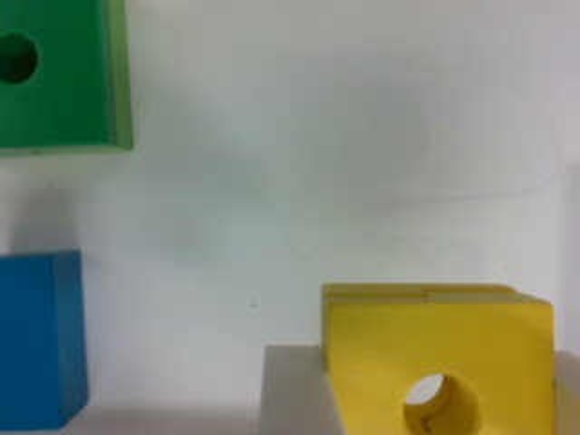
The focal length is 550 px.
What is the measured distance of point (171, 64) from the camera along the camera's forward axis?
0.713 ft

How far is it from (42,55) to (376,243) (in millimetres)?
138

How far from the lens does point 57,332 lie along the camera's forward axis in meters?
0.20

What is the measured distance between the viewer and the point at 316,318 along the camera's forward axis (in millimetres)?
221

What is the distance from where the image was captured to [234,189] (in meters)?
0.22

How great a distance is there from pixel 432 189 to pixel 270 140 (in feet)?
0.22

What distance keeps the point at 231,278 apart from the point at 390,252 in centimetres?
6.4

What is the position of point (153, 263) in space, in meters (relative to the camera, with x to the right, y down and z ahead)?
(-0.055, 0.019, 0.220)

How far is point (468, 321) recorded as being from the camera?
4.35 inches

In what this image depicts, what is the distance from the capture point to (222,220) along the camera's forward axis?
22.0cm

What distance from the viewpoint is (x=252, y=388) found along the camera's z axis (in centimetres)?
22.2

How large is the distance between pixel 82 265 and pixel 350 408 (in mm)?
146

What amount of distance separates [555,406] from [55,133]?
16.8 centimetres

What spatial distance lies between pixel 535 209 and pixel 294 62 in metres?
0.11

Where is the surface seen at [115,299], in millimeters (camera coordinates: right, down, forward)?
(-70, 33, 221)

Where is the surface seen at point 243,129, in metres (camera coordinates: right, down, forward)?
(-0.019, -0.034, 0.218)

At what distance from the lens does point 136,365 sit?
222 mm

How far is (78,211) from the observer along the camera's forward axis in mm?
220
